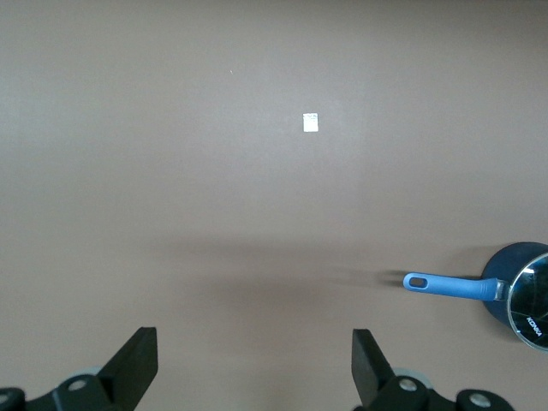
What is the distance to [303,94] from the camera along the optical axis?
56.6 centimetres

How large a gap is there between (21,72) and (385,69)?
0.625 m

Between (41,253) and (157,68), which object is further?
(41,253)

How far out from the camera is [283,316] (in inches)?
23.98

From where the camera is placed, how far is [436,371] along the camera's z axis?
616 millimetres

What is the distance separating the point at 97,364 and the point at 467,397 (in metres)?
0.705

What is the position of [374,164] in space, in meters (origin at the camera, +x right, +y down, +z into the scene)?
(0.170, -0.077, 0.577)

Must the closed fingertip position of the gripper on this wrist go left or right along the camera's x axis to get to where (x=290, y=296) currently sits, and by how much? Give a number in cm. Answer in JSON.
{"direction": "right", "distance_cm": 3.6}

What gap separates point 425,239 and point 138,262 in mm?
519

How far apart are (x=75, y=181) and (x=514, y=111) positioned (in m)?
0.775

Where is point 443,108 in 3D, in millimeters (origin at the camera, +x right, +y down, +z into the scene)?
(286, -173, 564)

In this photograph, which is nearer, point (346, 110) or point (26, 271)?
point (346, 110)

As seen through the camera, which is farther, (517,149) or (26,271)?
(26,271)

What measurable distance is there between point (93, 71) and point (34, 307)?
17.60 inches

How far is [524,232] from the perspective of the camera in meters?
0.586

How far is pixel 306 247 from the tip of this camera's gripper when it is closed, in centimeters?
43.5

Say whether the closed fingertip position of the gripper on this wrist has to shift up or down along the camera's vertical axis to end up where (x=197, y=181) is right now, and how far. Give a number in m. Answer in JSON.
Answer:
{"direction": "up", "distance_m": 0.110}

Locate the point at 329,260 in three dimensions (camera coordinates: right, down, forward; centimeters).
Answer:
(9.4, 9.3, 59.7)

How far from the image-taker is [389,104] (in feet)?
1.854

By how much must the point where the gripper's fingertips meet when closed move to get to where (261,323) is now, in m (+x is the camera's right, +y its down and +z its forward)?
(-0.018, 0.148, 0.447)

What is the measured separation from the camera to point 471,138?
22.42 inches

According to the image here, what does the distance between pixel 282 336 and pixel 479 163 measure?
468mm

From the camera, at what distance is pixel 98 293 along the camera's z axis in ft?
2.005

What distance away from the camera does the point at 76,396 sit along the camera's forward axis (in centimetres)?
9.8

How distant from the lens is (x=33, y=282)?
0.611m
